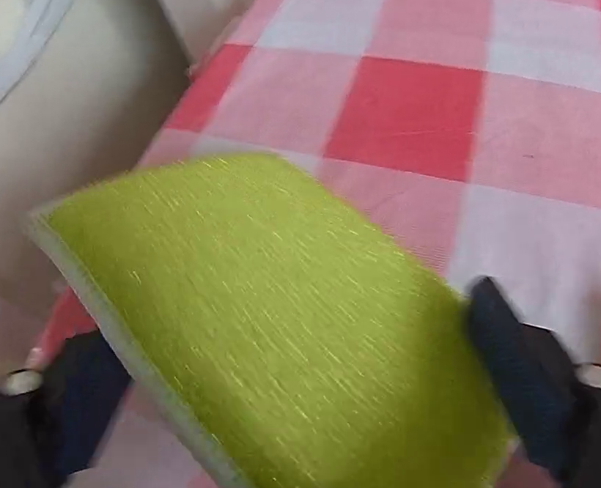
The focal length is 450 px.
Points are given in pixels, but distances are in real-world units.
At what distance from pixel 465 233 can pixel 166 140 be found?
13.1 centimetres

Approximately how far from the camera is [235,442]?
80 mm

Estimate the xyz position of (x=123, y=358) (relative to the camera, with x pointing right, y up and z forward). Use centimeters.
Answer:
(-3.6, -2.4, 8.5)

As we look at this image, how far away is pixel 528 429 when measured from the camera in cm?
7.7

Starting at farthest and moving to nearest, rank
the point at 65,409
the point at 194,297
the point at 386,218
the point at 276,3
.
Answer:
1. the point at 276,3
2. the point at 386,218
3. the point at 194,297
4. the point at 65,409

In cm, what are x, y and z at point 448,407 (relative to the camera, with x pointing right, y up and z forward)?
(3.5, -4.0, 10.0)

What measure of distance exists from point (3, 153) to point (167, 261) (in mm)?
335

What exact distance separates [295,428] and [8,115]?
1.224 ft

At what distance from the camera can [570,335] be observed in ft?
0.39

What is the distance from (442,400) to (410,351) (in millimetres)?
15

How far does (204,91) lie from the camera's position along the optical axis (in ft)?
0.65

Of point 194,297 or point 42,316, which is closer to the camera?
point 194,297

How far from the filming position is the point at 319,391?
0.302ft

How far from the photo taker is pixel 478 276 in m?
0.14

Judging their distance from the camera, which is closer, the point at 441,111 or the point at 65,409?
the point at 65,409

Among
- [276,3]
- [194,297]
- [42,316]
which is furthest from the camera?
[42,316]

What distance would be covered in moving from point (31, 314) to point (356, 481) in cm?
39.4

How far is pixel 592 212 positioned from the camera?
132 millimetres

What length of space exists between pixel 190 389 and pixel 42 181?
38.2 centimetres

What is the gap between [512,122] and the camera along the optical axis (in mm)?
153

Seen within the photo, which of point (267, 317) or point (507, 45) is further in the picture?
point (507, 45)

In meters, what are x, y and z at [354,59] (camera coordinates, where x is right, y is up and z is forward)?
(0.024, 0.080, 0.184)

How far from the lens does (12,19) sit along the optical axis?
0.28 m
